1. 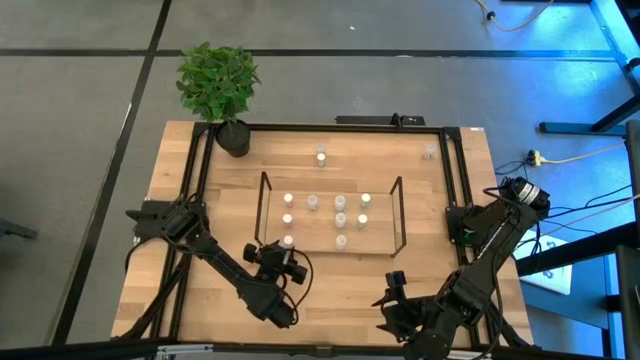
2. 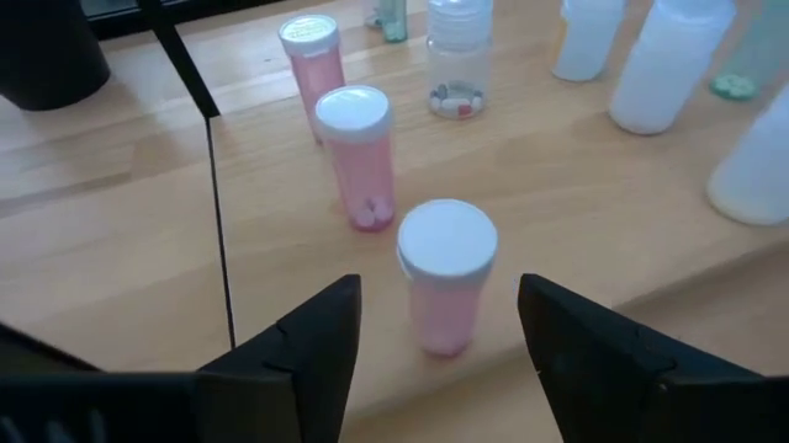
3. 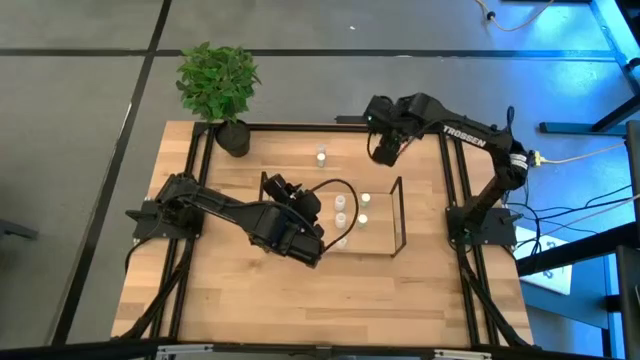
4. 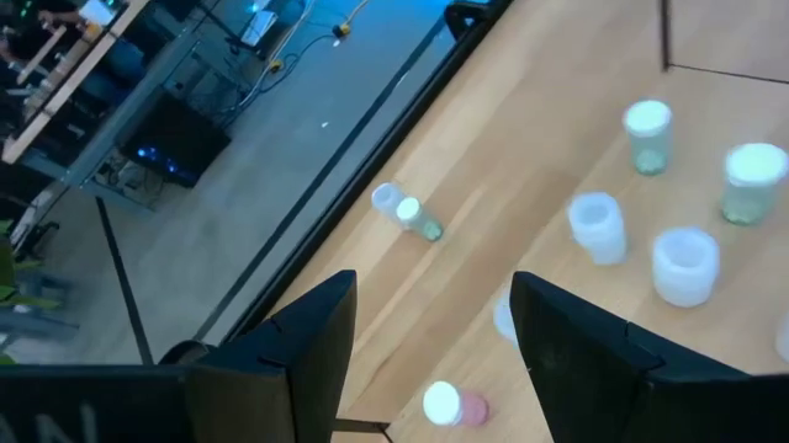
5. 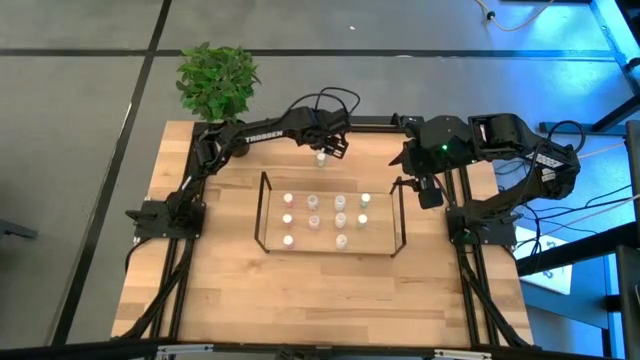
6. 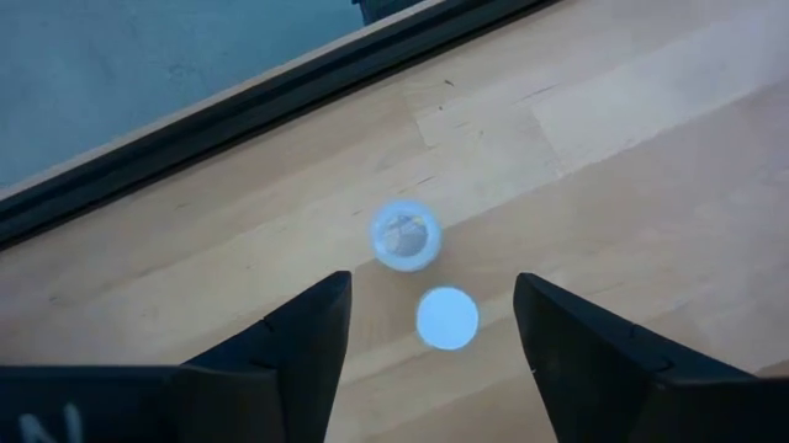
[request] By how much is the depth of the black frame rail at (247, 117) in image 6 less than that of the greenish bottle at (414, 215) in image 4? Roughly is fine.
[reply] 17 cm.
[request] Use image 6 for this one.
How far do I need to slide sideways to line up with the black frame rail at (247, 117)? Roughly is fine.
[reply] Left 10 cm.
